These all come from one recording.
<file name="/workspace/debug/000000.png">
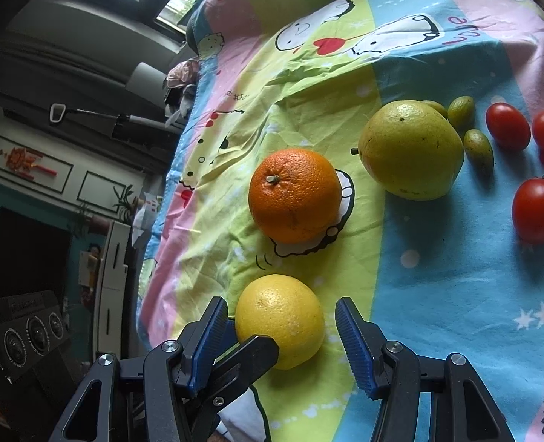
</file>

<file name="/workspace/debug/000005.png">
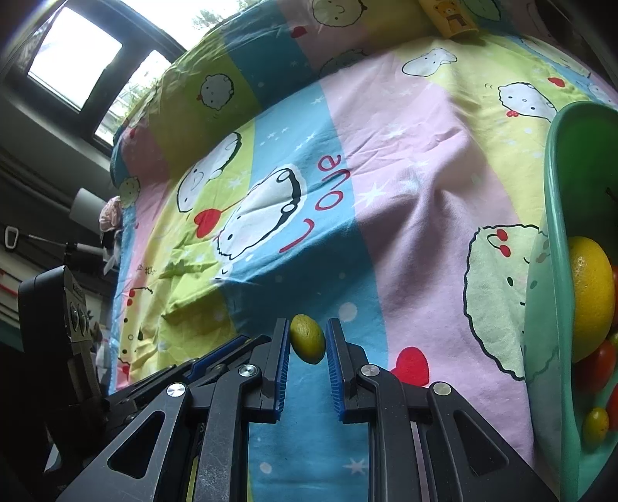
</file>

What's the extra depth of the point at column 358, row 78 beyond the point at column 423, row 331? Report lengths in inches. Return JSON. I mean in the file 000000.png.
{"estimate_in": 2.4}

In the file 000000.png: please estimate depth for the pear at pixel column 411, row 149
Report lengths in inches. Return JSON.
{"estimate_in": 3.4}

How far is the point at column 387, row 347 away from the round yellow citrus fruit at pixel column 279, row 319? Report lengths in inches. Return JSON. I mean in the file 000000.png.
{"estimate_in": 2.2}

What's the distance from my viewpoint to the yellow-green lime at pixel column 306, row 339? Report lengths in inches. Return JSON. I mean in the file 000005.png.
{"estimate_in": 4.6}

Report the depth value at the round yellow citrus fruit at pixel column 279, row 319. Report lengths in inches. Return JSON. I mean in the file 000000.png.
{"estimate_in": 4.3}

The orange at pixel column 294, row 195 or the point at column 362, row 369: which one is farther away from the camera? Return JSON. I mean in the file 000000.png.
{"estimate": "orange at pixel column 294, row 195"}

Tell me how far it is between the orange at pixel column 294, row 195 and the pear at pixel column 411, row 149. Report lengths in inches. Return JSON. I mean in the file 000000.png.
{"estimate_in": 2.7}

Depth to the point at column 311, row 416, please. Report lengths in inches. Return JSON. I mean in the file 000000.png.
{"estimate_in": 3.9}

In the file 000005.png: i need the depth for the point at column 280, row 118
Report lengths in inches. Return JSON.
{"estimate_in": 11.6}

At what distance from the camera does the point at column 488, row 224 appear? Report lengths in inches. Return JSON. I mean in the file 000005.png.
{"estimate_in": 4.2}

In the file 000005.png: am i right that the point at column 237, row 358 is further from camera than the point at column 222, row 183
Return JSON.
{"estimate": false}

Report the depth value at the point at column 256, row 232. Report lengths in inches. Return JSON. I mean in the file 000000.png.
{"estimate_in": 6.8}

